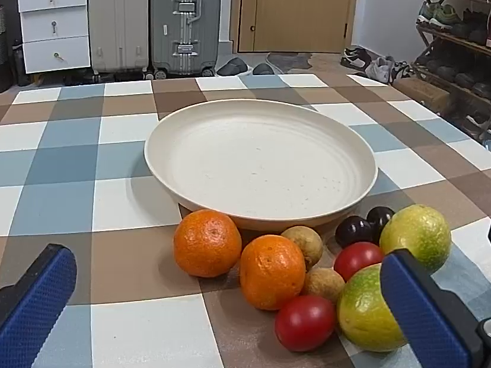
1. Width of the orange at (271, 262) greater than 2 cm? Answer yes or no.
Yes.
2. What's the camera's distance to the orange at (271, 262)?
18.0 cm.
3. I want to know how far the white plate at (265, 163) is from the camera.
32.6 cm.
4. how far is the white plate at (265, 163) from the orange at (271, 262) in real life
15.3 cm.
